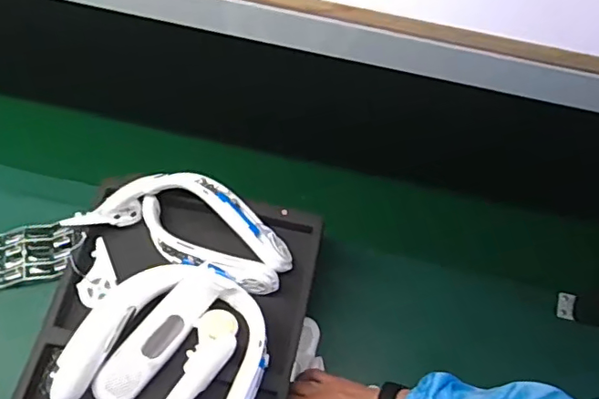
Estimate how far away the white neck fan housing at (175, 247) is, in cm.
66.1
